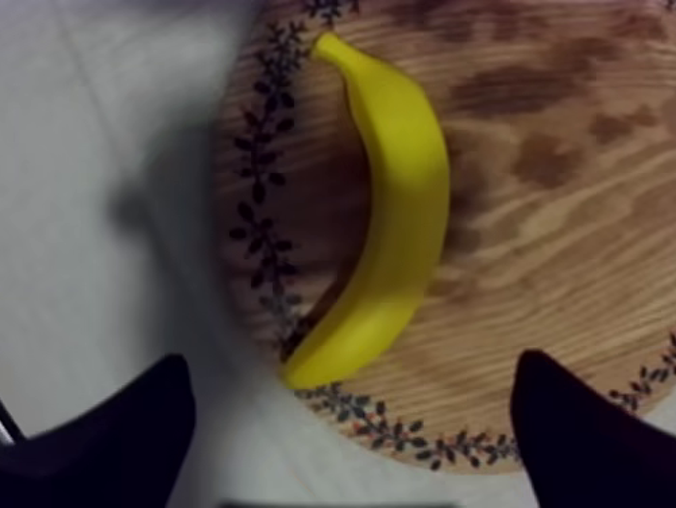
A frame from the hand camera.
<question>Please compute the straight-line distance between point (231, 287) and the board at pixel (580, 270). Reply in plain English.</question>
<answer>Measured point to point, point (231, 287) and the board at pixel (580, 270) are 0.170 meters apart.</answer>
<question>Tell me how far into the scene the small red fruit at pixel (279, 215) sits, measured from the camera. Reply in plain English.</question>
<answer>The camera can't see the small red fruit from here.</answer>
